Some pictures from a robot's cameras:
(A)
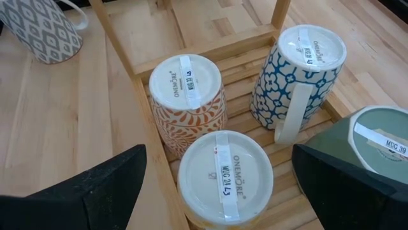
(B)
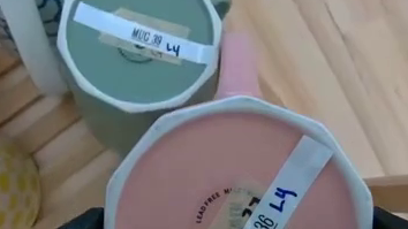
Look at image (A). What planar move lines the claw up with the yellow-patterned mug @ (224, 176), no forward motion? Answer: Right: 0.4 centimetres, then down: 3.2 centimetres
